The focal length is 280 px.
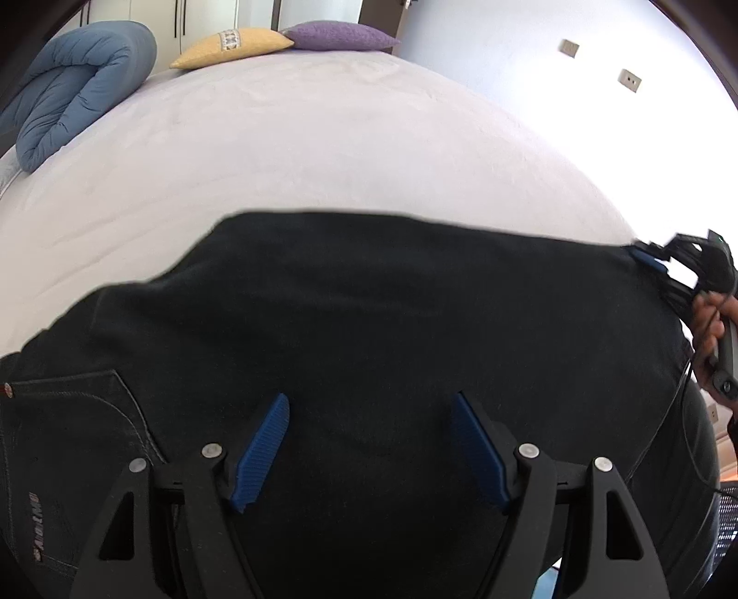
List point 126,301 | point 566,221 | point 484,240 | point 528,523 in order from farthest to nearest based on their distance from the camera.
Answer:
1. point 566,221
2. point 484,240
3. point 126,301
4. point 528,523

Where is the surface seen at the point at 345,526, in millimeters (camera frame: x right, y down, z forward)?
(-9, 92, 96)

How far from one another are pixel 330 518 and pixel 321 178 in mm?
257

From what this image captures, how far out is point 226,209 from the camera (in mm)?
205

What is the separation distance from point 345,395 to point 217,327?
0.075 metres

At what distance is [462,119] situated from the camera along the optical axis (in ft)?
1.251

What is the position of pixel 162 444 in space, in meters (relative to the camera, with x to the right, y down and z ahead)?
(-0.099, 0.064, 0.100)

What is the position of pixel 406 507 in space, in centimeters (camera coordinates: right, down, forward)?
(1.7, 8.6, 10.3)

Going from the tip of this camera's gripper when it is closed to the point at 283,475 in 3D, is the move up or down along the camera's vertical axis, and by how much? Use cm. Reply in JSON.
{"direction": "down", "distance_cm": 3.6}

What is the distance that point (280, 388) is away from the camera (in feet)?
0.406

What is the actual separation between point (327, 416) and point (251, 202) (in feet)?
0.607

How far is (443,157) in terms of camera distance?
0.298 meters

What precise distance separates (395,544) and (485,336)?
11.7 centimetres

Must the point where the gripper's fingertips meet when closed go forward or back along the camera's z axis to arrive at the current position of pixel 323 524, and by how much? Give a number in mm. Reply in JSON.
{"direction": "back", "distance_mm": 35}

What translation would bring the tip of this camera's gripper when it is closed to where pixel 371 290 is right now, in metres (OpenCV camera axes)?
(0.002, -0.047, 0.023)

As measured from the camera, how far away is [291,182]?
231 mm

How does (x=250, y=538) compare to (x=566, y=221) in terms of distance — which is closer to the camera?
(x=250, y=538)

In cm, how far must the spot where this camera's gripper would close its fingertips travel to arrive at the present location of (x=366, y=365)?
1.0

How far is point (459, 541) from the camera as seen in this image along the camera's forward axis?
9.4cm

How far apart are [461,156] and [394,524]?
1.229 feet

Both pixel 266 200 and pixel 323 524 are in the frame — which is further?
pixel 266 200

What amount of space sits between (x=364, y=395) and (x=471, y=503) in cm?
7.5

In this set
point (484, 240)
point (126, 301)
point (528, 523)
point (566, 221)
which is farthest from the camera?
point (566, 221)

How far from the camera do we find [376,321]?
0.145 meters

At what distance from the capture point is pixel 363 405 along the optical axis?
0.409 ft

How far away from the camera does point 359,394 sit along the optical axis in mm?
127

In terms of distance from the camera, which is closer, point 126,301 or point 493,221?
point 126,301
